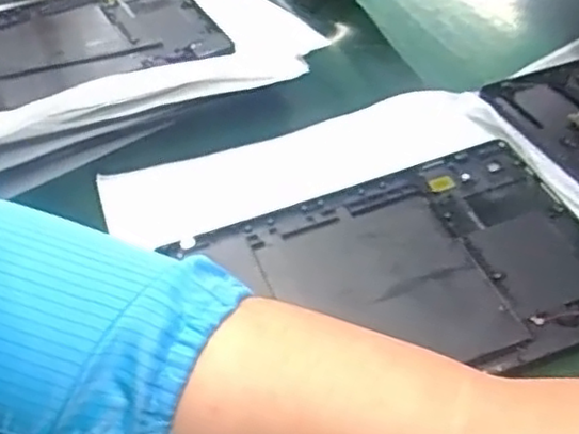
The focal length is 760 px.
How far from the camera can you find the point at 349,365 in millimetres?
300

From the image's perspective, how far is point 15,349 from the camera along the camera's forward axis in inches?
12.67

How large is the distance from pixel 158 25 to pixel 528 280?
1.116ft

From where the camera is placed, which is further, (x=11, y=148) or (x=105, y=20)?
(x=105, y=20)

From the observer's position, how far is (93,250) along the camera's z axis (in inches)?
13.90

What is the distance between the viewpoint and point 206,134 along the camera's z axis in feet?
1.695

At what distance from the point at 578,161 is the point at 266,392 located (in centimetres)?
30.4

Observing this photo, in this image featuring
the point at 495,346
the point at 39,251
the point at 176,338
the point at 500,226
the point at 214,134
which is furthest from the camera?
the point at 214,134

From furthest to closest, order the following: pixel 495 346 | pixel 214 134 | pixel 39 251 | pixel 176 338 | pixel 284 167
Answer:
pixel 284 167
pixel 214 134
pixel 495 346
pixel 39 251
pixel 176 338

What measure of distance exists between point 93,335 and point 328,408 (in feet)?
0.336

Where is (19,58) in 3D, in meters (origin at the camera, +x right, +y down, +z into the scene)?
(-0.203, -0.119, 0.564)

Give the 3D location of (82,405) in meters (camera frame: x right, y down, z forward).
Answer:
(-0.086, 0.078, 0.311)

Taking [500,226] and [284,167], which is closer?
[500,226]

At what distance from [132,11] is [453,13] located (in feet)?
0.900

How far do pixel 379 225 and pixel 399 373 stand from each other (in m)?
0.164

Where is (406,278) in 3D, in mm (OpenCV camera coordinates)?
(65, 34, 423)

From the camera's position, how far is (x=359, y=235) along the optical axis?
44.9cm

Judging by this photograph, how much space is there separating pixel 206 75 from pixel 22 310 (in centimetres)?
24.6

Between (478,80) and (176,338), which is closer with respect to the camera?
(176,338)

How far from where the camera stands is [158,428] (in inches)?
12.03

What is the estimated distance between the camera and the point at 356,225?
455 mm

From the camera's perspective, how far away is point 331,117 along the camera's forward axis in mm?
540

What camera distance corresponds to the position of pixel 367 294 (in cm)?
42.1
